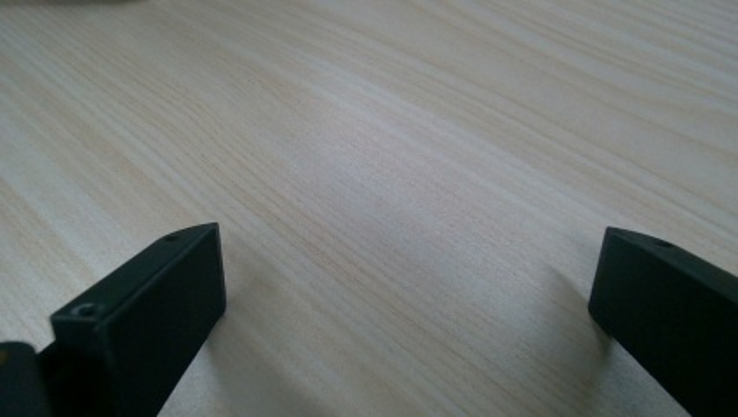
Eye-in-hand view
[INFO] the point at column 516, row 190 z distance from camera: 11.3 centimetres
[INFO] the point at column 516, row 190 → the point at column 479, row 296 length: 3.5 centimetres
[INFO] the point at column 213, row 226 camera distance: 7.9 centimetres
